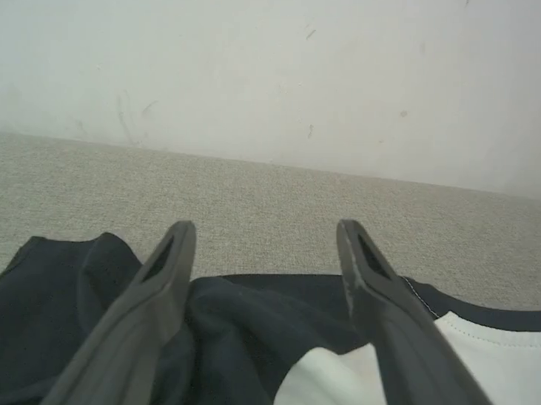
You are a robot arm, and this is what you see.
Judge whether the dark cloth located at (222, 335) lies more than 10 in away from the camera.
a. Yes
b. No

b

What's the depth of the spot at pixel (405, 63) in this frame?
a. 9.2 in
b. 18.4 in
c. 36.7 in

b

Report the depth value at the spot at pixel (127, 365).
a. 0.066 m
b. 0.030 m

a

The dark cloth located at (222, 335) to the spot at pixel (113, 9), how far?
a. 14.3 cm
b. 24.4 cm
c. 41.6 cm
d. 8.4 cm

c

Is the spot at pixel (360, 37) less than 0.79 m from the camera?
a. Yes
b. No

a

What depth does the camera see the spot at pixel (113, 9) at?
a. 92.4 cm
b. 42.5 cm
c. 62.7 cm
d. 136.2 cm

b

